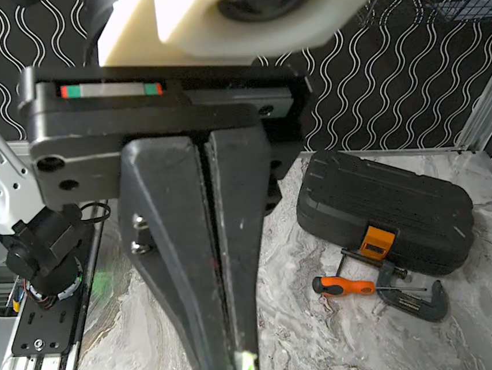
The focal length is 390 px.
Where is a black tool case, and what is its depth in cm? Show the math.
Position in the image: (354, 193)
Edges: (300, 190), (473, 237)
Size in pixels = √((473 − 300)² + (237 − 190)²) = 179 px
Actual size ≈ 25.2 cm
Depth = focal length × actual size ÷ size in pixels = 390 × 25.2 ÷ 179 = 54.9 cm
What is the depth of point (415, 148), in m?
0.85
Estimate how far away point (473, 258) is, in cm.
60.9
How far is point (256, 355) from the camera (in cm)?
11.5
